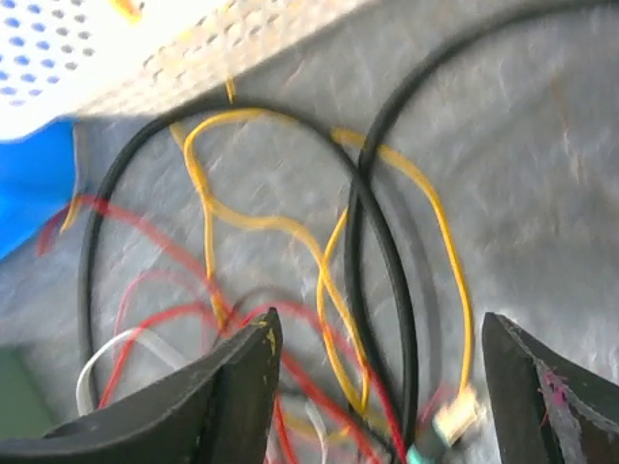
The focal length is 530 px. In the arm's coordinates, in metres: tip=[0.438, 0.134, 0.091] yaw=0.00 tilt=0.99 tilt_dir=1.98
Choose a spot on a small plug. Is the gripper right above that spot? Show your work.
Small plug: at (455, 415)
Where the gripper would land: (479, 305)
Error right in the image ≈ 0.005 m (as if seen from straight overhead; perspective puts the point's pixel left of the landing spot)
Error up in the image ≈ -0.034 m
Image right, in the arm's axes = (cos(yaw), sin(yaw)) = (cos(0.00), sin(0.00)) = (1.000, 0.000)
Image up, in the arm's axes = (-sin(yaw), cos(yaw)) = (0.000, 1.000)
Move = error right · image right + error up · image up = 0.005 · (1.000, 0.000) + (-0.034) · (0.000, 1.000) = (0.005, -0.034) m
Goal = tip + move = (0.438, 0.134) + (0.005, -0.034) = (0.443, 0.100) m
Length of the move = √(0.005² + (-0.034)²) = 0.034 m
Lined up (within 0.02 m)? 0.034 ≥ 0.02, so no
